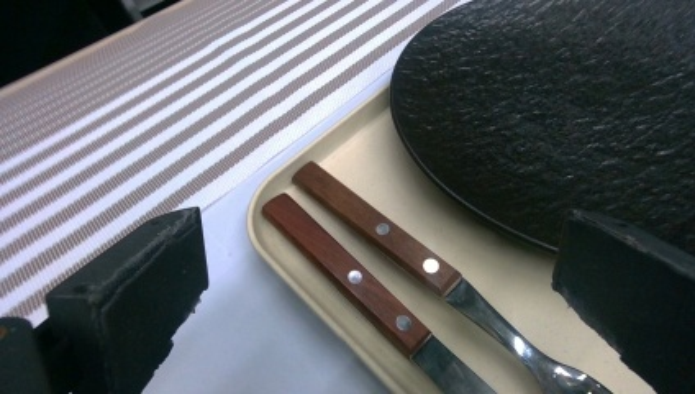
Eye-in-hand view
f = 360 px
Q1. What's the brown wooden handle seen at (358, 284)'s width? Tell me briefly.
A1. Close to 1.3 cm.

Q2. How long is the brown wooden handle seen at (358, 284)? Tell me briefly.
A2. around 9.7 cm

